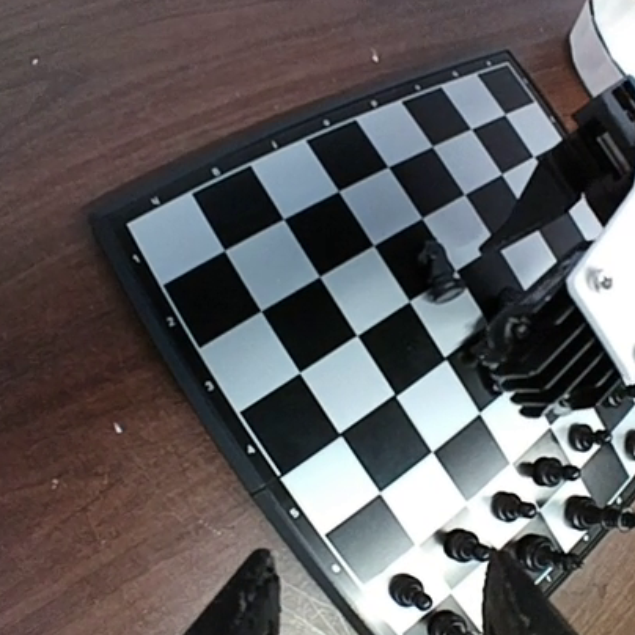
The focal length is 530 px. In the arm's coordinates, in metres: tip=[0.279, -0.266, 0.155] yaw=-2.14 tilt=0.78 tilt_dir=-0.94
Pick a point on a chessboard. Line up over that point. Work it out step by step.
Chessboard: at (263, 255)
Going straight down, the gripper lands at: (278, 509)
Error right in the image: about -0.012 m
Error up in the image: about 0.110 m
Image right, in the arm's axes = (cos(yaw), sin(yaw)) = (cos(-2.14), sin(-2.14)) = (-0.539, -0.842)
Image up, in the arm's axes = (-sin(yaw), cos(yaw)) = (0.842, -0.539)
Move = error right * image right + error up * image up = -0.012 * (-0.539, -0.842) + 0.110 * (0.842, -0.539) = (0.099, -0.049) m
New position = tip + move = (0.279, -0.266) + (0.099, -0.049) = (0.378, -0.315) m
Length of the move = sqrt(0.099^2 + (-0.049)^2) = 0.110 m
Lined up already (within 0.02 m)? 0.110 >= 0.02, so no
